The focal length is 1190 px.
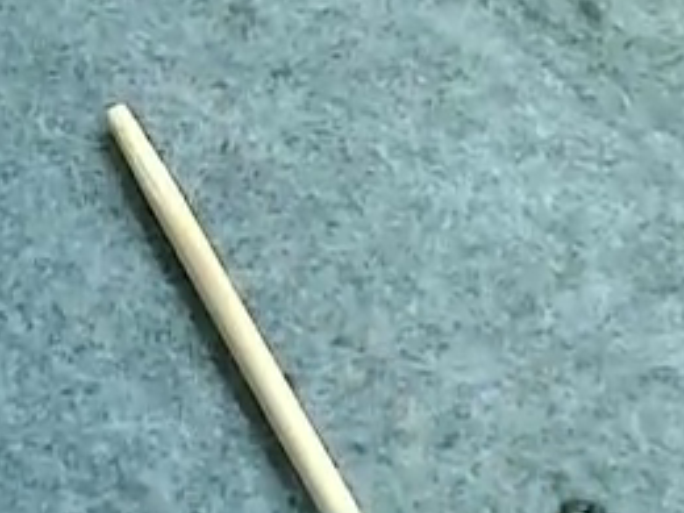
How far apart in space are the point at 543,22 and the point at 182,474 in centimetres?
10.6

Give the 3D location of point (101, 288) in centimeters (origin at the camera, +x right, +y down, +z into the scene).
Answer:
(-4.0, 0.5, 19.7)

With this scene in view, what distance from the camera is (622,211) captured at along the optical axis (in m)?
0.212

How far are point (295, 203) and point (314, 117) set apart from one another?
0.056ft

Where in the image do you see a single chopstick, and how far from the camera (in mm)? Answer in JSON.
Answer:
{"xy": [267, 385], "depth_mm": 191}

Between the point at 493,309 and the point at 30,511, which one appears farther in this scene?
the point at 493,309

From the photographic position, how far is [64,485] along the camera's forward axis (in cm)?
18.4

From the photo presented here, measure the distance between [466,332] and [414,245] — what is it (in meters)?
0.018

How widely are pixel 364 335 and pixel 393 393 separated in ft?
0.036

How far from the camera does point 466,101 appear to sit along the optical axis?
0.218 meters

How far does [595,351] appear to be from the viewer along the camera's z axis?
0.201m

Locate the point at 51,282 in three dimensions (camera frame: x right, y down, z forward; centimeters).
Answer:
(-4.9, 0.4, 19.7)

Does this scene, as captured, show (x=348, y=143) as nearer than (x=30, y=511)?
No

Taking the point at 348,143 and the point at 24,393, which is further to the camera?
the point at 348,143

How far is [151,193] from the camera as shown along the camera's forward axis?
202mm

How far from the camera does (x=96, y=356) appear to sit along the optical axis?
7.59 inches

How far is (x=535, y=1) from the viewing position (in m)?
0.227

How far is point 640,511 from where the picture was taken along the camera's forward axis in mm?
191
